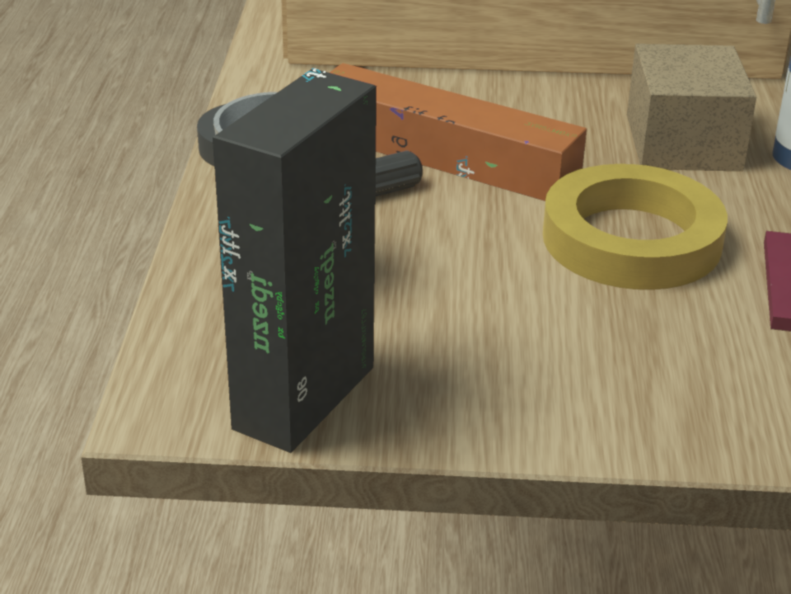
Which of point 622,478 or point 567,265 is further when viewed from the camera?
point 567,265

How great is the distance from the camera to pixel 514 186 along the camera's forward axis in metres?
0.946

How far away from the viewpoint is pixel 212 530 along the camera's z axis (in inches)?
64.20

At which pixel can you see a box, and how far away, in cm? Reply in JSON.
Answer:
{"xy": [690, 107], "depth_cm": 95.1}

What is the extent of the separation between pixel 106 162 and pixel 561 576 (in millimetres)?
1155

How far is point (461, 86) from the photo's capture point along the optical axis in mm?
1083

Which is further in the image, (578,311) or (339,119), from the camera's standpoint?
(578,311)

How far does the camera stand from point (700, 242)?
855 millimetres

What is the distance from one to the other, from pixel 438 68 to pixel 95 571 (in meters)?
0.775

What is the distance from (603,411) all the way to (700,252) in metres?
0.149

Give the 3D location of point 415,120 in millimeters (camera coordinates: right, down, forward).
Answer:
(14, -121, 961)

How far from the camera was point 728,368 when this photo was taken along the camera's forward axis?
0.791 metres

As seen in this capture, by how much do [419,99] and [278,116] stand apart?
0.330 metres

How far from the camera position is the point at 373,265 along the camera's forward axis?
745 mm

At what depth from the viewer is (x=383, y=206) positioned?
0.931 m

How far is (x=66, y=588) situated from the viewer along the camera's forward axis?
1.552 m

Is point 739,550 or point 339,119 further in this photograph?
point 739,550

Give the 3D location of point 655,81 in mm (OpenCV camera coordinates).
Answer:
(179, -148, 961)
